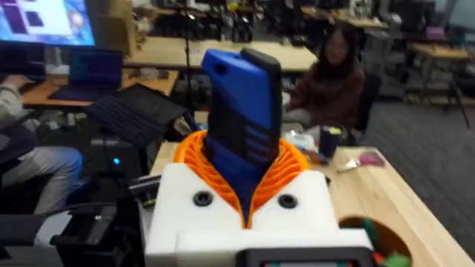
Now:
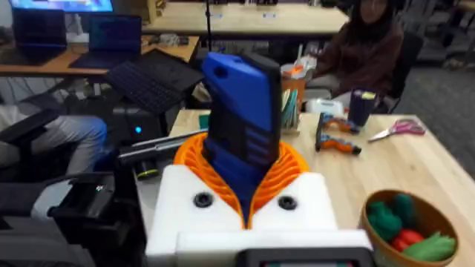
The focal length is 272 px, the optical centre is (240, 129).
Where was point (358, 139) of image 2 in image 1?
[328, 170]
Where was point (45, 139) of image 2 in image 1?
[17, 171]
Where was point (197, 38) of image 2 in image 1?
[176, 72]
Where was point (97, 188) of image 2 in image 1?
[96, 218]
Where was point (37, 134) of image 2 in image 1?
[10, 166]
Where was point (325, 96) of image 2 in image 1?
[298, 130]
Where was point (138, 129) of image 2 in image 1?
[116, 160]
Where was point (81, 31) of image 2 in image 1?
[59, 63]
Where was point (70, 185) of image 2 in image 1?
[70, 215]
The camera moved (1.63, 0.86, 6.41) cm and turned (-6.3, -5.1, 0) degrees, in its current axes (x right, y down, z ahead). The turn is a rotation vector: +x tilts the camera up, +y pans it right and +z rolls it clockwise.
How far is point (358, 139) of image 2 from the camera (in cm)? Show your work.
Match in image 1: (328, 170)
Lens distortion: small
Corrected for the turn = (328, 170) rotated by (6.3, 5.1, 0) degrees = (355, 141)
Disparity in x = 355 − 358 = -3 px, too small to triangulate
Depth by eye ≈ 78.5 cm
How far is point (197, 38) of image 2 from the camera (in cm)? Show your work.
Match in image 1: (176, 72)
Lens distortion: small
Corrected for the turn = (176, 72) rotated by (6.3, 5.1, 0) degrees = (200, 41)
Disparity in x = 200 − 197 = 3 px, too small to triangulate
Depth by eye ≈ 199.4 cm
